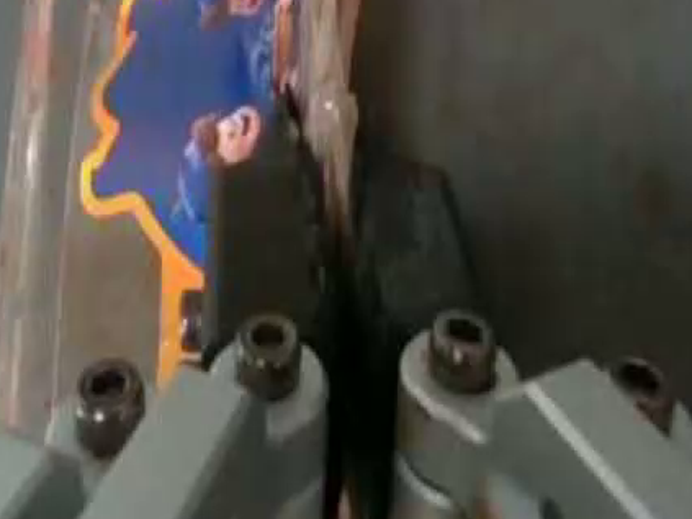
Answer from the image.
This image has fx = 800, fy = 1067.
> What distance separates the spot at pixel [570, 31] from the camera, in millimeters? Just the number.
134
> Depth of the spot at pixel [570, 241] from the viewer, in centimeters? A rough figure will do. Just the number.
13
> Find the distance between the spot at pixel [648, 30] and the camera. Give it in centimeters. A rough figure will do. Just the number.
13
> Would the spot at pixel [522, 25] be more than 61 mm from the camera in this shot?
yes
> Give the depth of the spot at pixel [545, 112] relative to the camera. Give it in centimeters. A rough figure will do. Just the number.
13
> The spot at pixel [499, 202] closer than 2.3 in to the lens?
no
